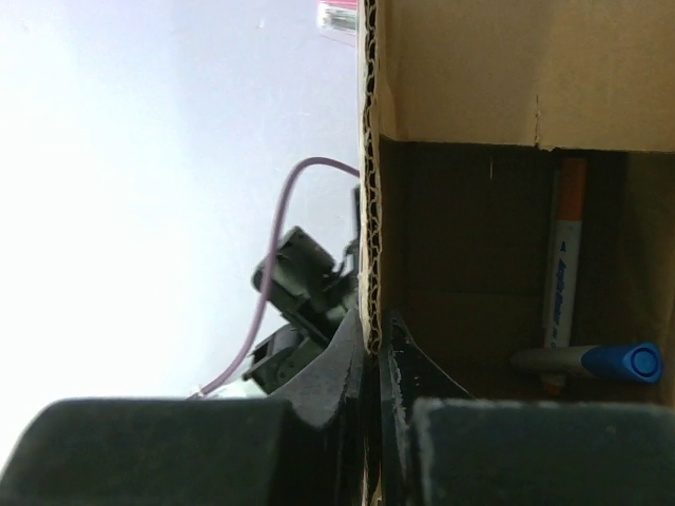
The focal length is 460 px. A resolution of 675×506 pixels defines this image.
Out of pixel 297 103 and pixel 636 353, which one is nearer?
pixel 636 353

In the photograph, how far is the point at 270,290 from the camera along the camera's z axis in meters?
0.438

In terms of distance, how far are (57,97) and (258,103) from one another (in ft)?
0.891

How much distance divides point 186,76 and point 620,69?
637mm

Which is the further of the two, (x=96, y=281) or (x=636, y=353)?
(x=96, y=281)

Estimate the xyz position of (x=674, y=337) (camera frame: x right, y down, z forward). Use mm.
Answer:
(129, 32, 162)

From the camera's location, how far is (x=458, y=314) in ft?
0.773

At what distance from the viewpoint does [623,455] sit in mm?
30

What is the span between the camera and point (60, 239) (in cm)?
71.2

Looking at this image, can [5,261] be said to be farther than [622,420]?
Yes

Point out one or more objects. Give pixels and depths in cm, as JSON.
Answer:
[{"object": "express box", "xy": [547, 74], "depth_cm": 14.1}]

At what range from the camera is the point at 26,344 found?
75.1 cm

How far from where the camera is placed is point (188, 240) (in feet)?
2.385

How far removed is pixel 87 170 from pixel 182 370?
346 millimetres

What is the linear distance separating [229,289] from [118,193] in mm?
215

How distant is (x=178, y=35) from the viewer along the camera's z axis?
0.651 meters

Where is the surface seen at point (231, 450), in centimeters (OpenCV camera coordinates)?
(-0.7, 1.4, 3.3)

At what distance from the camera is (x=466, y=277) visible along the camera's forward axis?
0.237 m
